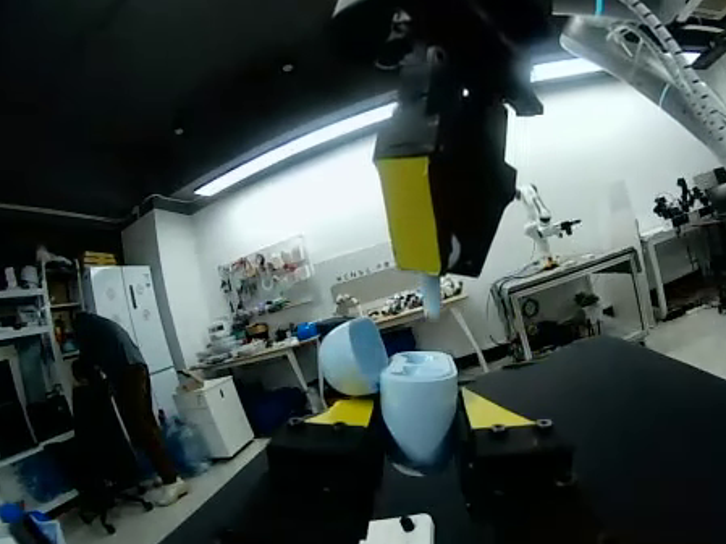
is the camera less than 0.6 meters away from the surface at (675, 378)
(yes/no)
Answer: Yes
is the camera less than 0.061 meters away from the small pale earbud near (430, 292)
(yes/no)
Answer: No
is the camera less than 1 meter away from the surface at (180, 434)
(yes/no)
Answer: No
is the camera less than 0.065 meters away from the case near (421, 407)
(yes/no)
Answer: No
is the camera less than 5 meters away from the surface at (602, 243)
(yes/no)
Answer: Yes
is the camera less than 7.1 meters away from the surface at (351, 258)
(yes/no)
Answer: Yes
